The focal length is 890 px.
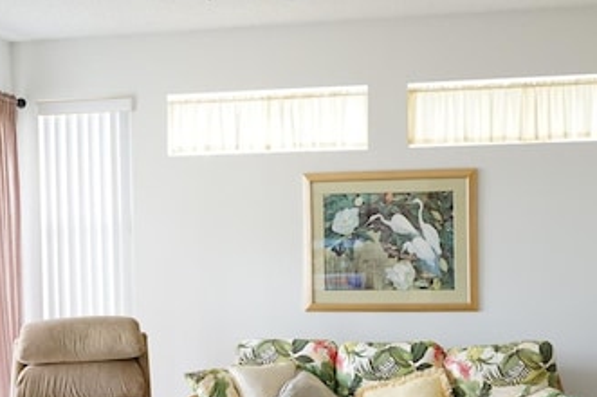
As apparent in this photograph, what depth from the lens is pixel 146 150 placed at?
5853 millimetres

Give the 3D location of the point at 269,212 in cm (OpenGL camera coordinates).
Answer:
(-18, -9, -566)

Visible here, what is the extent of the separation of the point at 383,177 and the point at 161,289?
1.63m

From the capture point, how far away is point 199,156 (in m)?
5.80

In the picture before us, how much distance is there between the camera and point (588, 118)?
17.5 ft

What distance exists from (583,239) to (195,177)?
2.44m

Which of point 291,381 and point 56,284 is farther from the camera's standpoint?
point 56,284

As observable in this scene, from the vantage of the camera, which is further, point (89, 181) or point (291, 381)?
point (89, 181)

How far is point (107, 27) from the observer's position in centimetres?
566

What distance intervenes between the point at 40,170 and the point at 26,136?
0.25m

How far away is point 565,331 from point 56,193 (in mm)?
3409

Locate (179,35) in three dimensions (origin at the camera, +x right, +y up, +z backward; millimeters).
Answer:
(-770, 1051, -5799)

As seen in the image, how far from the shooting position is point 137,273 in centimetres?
582

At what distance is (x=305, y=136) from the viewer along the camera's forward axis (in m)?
5.67

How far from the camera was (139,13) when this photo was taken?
5.29 meters

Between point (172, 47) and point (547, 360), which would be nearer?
point (547, 360)

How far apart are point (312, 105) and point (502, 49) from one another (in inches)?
47.4

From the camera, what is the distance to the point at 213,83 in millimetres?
5766

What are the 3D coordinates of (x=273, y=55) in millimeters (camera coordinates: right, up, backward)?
(-160, 904, -5674)

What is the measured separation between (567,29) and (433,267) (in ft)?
5.29

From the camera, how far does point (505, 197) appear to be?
5.35 metres
